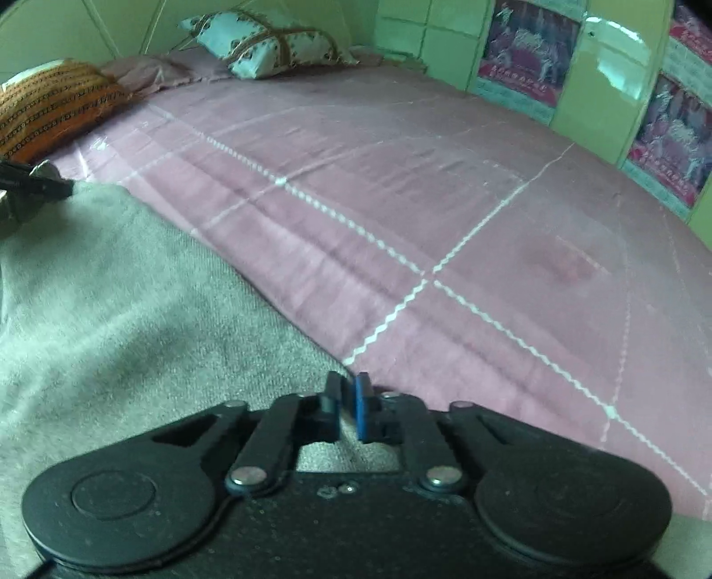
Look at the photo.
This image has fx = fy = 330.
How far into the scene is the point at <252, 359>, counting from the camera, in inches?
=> About 7.7 in
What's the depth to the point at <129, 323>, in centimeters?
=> About 19.2 cm
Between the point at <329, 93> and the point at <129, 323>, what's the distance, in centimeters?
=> About 61.4 cm
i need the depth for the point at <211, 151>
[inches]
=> About 14.2 in
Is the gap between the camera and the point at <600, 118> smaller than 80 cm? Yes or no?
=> No
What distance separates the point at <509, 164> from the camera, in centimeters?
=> About 48.3 cm
